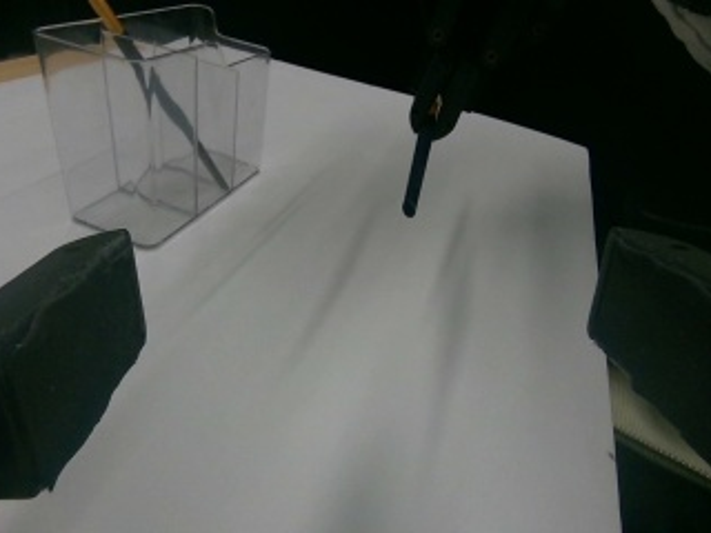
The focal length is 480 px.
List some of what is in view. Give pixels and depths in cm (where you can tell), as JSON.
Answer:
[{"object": "held brush", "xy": [416, 176]}, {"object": "holder", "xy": [154, 123], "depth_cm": 22.9}]

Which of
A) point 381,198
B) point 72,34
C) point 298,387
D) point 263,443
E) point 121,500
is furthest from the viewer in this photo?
point 381,198

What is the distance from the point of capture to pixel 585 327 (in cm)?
27.7

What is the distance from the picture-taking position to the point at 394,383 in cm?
22.0

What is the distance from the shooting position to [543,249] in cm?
33.8

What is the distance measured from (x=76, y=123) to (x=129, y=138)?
1.09 inches

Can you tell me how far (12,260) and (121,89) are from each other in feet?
0.342

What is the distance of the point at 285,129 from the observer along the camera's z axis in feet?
1.400

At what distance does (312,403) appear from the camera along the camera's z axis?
0.666ft

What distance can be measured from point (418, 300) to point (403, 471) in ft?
0.342

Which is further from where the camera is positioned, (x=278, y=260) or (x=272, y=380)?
(x=278, y=260)

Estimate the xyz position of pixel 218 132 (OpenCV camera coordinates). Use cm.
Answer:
(-8.1, -7.9, 28.1)

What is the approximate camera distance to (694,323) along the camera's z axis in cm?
7.1

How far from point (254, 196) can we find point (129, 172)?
0.094 metres

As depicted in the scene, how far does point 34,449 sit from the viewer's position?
5.8 centimetres

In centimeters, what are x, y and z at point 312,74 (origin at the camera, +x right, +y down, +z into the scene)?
(-5.2, -22.8, 56.9)

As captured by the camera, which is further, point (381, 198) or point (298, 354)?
point (381, 198)

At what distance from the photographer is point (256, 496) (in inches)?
6.58
